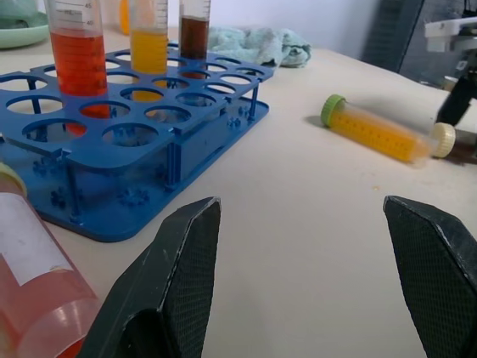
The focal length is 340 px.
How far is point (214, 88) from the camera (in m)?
0.27
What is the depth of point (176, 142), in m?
0.19
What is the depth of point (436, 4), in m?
1.04
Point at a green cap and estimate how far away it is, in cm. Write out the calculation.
Position in the image: (334, 99)
Edges: (322, 121), (338, 95)
Size in pixels = sqrt((338 - 322)^2 + (121 - 95)^2) = 31 px
True size ≈ 3.0 cm
Depth = focal length * true size / size in pixels = 340 * 3.0 / 31 = 32.9 cm
